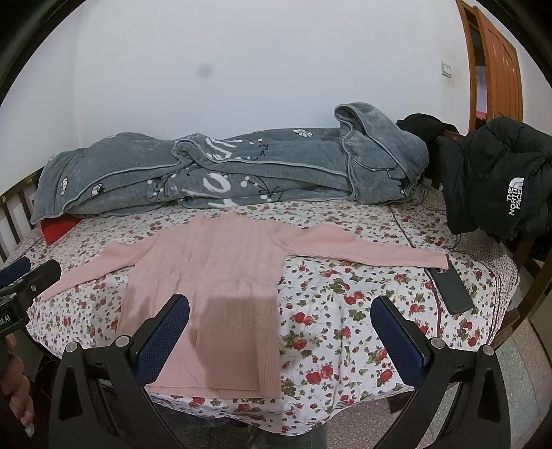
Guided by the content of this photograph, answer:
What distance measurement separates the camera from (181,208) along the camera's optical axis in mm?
709

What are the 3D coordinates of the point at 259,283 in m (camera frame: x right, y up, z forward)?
(-0.038, -0.086, 0.377)

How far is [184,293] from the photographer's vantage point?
0.356 metres

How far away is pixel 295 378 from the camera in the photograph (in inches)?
10.25

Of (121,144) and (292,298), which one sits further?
(121,144)

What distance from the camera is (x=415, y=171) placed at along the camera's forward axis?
62.6cm

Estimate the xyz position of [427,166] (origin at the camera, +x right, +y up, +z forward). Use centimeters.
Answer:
(61.1, 28.5, 69.2)

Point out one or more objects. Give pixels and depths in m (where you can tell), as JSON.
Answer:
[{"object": "black jacket", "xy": [500, 179]}, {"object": "dark phone", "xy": [452, 286], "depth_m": 0.330}]

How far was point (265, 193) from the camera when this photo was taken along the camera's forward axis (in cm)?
69.6

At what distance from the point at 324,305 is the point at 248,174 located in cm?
49.7

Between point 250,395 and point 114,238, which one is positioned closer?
point 250,395

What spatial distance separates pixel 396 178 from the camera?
0.609 meters

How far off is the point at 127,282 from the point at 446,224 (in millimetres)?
899

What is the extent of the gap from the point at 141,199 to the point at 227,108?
54.4 centimetres

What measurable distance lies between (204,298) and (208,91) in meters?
0.899

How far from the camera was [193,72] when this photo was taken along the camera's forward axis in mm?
709

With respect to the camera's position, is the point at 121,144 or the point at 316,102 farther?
the point at 316,102

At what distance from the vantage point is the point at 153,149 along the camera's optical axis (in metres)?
0.672
